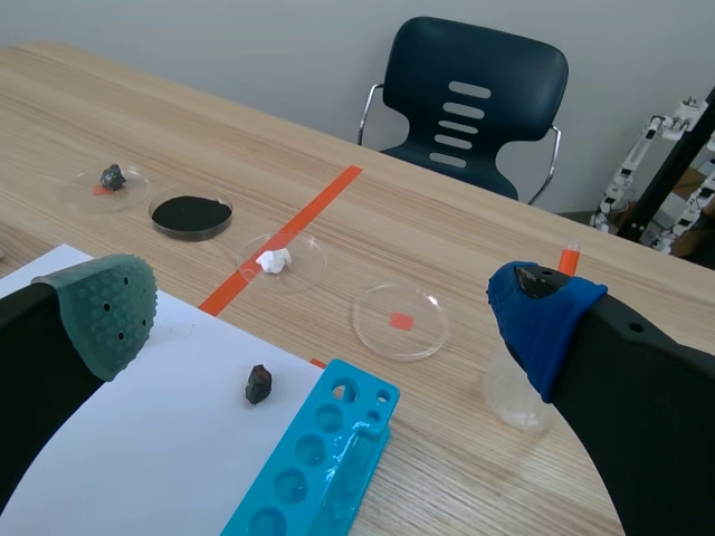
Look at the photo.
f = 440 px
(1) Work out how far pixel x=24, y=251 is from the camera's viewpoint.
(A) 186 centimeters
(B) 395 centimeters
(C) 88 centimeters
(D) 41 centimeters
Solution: D
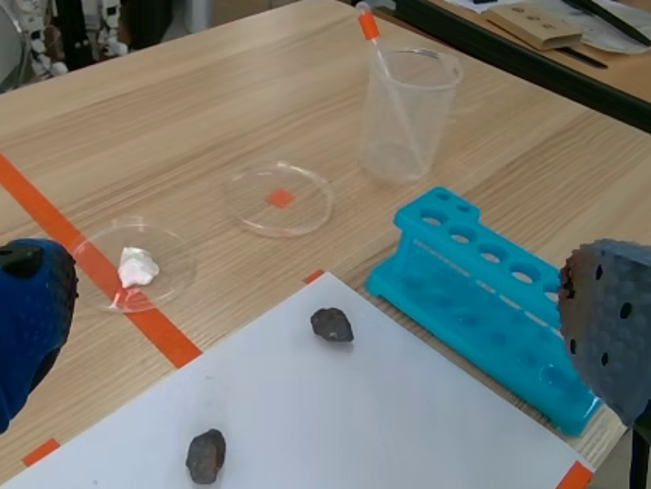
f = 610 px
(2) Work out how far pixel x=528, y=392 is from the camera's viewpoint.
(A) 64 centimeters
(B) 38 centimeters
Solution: B
